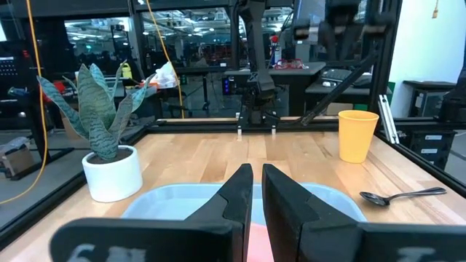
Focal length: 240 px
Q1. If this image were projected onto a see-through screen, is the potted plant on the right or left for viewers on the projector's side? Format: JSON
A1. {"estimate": "left"}

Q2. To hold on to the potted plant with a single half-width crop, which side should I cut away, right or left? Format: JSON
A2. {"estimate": "right"}

